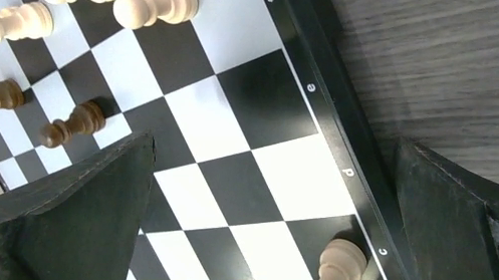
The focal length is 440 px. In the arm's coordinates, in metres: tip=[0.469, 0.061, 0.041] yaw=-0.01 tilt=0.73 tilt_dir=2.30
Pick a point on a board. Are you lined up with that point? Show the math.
Board: at (225, 81)
Going straight down, the gripper lands at: (278, 139)
Error right in the image ~ -0.022 m
Error up in the image ~ 0.017 m
Image right, in the arm's axes = (cos(yaw), sin(yaw)) = (cos(-0.01), sin(-0.01)) = (1.000, -0.010)
Image up, in the arm's axes = (-sin(yaw), cos(yaw)) = (0.010, 1.000)
Move = error right * image right + error up * image up = -0.022 * (1.000, -0.010) + 0.017 * (0.010, 1.000) = (-0.022, 0.017) m
New position = tip + move = (0.469, 0.061) + (-0.022, 0.017) = (0.447, 0.078) m
Distance to move = sqrt((-0.022)**2 + 0.017**2) = 0.028 m
Lined up (within 0.02 m)? 0.028 >= 0.02, so no
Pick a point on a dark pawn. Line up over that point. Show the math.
Dark pawn: at (3, 98)
Going straight down, the gripper lands at: (278, 139)
Error right in the image ~ -0.173 m
Error up in the image ~ -0.019 m (measured parallel to the ground, though from here the point appears above the landing spot)
Image right, in the arm's axes = (cos(yaw), sin(yaw)) = (cos(-0.01), sin(-0.01)) = (1.000, -0.010)
Image up, in the arm's axes = (-sin(yaw), cos(yaw)) = (0.010, 1.000)
Move = error right * image right + error up * image up = -0.173 * (1.000, -0.010) + (-0.019) * (0.010, 1.000) = (-0.173, -0.017) m
New position = tip + move = (0.469, 0.061) + (-0.173, -0.017) = (0.296, 0.044) m
Distance to move = sqrt((-0.173)**2 + (-0.017)**2) = 0.174 m
Lined up before moving (within 0.02 m)? 0.174 >= 0.02, so no
